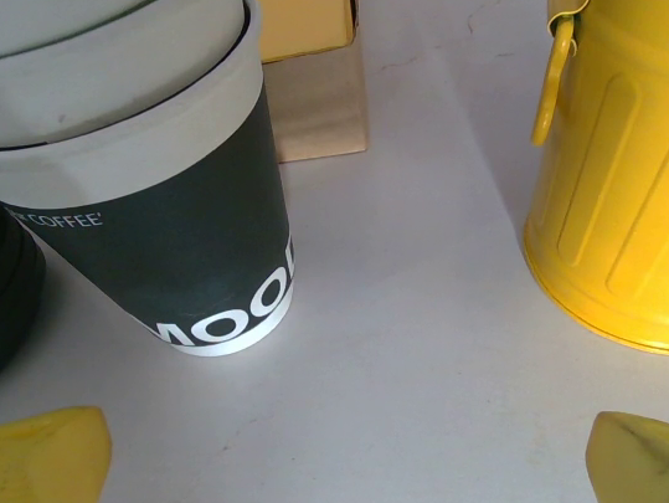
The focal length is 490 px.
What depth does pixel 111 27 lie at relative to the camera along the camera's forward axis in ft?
0.280

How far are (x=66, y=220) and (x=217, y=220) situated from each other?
0.117 ft

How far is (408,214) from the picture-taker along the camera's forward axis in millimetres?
218

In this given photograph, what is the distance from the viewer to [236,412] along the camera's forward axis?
0.559 feet

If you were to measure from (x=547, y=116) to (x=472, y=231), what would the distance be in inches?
3.13

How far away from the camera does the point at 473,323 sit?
17.9cm

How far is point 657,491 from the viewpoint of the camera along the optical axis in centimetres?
7.4

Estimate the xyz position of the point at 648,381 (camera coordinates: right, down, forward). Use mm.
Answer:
(103, 43, 156)

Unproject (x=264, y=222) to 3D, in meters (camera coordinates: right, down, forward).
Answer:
(-0.021, -0.009, 0.152)

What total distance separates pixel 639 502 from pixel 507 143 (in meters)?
0.189

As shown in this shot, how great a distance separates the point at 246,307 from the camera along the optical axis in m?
0.165

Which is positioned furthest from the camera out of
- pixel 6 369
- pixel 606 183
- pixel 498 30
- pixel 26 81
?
pixel 498 30

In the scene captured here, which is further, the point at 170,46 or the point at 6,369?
the point at 6,369

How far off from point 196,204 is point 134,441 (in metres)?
0.098

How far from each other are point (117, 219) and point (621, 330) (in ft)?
0.528

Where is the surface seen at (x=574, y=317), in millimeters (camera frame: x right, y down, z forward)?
(87, 24, 174)

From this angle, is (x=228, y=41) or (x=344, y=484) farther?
(x=344, y=484)

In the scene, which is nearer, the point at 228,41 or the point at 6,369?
the point at 228,41

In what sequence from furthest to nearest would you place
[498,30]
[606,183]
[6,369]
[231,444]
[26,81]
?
[498,30]
[6,369]
[231,444]
[606,183]
[26,81]

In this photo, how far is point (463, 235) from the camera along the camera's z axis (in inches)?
8.10

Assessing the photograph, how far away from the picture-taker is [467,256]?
7.83 inches

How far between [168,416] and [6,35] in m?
0.133

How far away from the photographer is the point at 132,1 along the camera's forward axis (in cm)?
8.8
